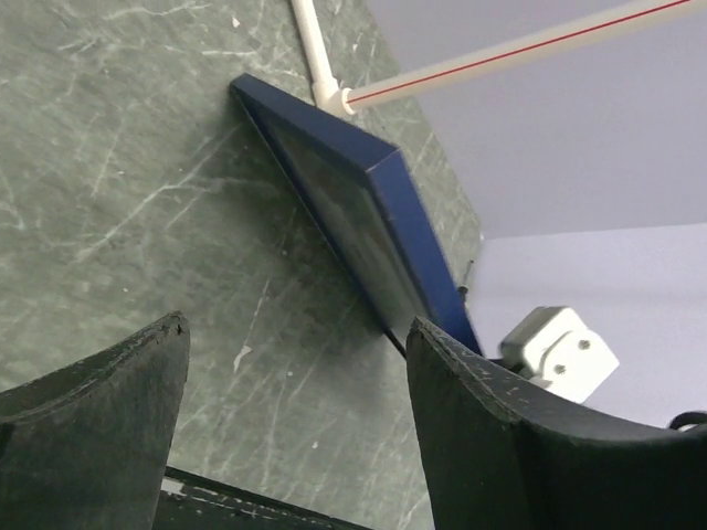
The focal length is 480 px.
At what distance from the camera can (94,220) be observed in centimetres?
36.4

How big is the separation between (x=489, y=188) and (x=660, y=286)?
375mm

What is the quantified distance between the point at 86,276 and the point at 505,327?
0.902 m

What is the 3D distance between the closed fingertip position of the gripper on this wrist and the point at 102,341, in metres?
0.288

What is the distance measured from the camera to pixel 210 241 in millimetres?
464

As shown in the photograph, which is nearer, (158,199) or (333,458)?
(158,199)

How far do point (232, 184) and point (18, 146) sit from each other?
8.08 inches

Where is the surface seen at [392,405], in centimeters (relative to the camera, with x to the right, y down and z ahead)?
(6.1, 22.4, 76.4)

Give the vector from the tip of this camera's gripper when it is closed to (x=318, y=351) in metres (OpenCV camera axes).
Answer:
(-0.028, 0.092, 0.456)

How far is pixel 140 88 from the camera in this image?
1.327ft

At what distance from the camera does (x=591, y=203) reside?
3.335 ft

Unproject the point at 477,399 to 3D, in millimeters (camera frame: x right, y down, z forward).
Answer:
(22, 24, 86)

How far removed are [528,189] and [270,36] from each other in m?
0.674

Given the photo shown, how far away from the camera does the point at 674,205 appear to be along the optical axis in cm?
96.5

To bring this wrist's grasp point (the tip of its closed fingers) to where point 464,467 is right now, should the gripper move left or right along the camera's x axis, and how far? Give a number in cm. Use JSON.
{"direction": "right", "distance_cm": 3.9}

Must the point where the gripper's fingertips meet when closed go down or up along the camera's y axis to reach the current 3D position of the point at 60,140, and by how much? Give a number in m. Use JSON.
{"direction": "up", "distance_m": 0.113}

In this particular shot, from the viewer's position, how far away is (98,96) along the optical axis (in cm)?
37.1

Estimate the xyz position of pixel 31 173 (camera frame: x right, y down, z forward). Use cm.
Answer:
(-23.3, -6.6, 32.6)

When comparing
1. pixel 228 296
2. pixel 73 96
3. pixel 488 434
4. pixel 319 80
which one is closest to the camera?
pixel 488 434

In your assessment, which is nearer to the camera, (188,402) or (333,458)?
(188,402)

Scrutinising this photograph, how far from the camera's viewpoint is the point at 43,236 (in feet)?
1.085

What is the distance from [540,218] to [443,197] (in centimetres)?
26.5

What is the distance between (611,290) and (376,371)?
0.573 metres

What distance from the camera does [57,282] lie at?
0.338 metres

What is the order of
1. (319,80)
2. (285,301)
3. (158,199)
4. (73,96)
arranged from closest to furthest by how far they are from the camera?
(73,96) → (158,199) → (285,301) → (319,80)

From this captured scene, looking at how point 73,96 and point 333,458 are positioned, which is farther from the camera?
point 333,458

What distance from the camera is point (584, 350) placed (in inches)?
10.29
